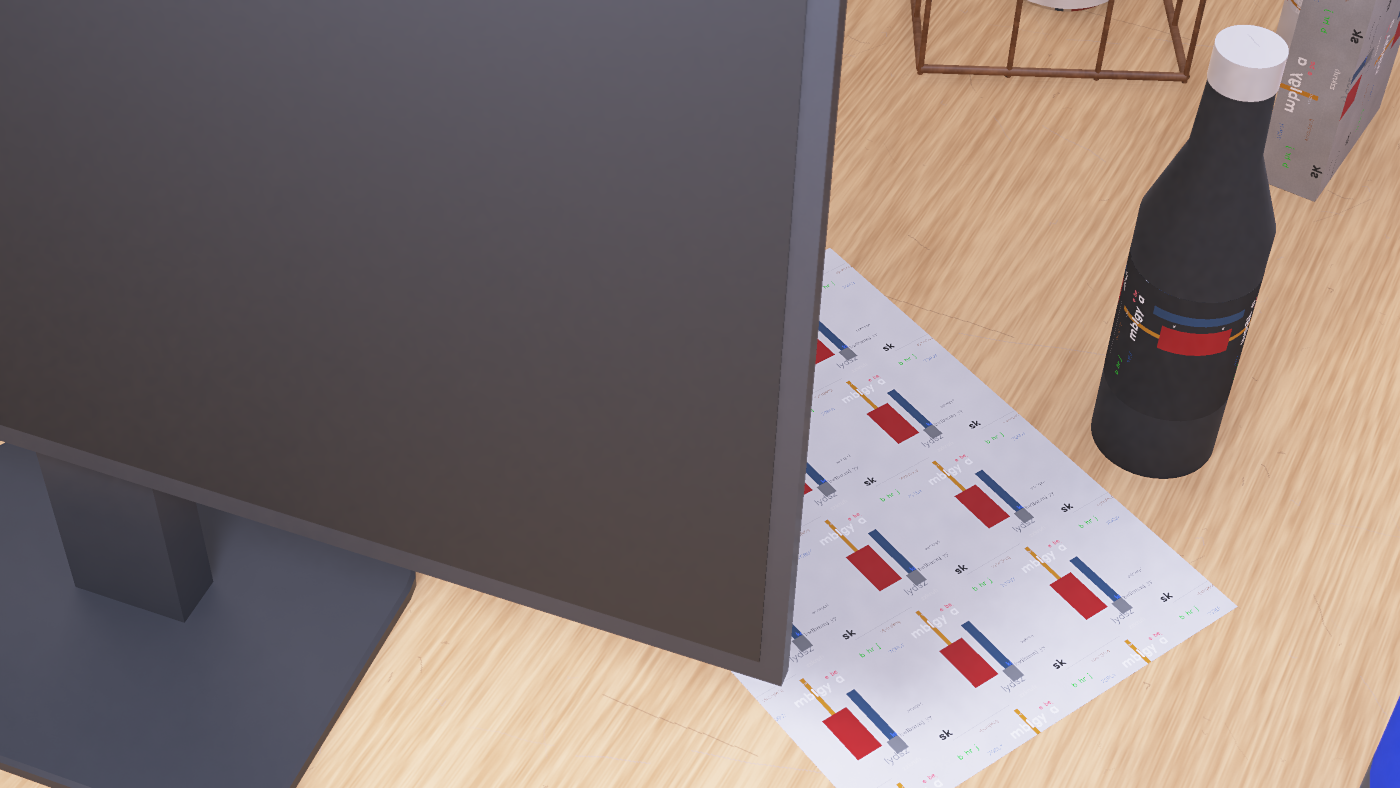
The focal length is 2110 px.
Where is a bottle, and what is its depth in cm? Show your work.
Pixel: (1194, 272)
Edges: (1134, 232), (1264, 269)
Span in pixels = sqrt((1264 - 1134)**2 + (269 - 232)**2) = 135 px
Physical span ~ 5.8 cm
Depth = focal length * physical span / span in pixels = 2110 * 5.8 / 135 = 90.7 cm
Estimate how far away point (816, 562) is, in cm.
96.6
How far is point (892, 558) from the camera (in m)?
0.969
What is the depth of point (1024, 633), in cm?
94.0
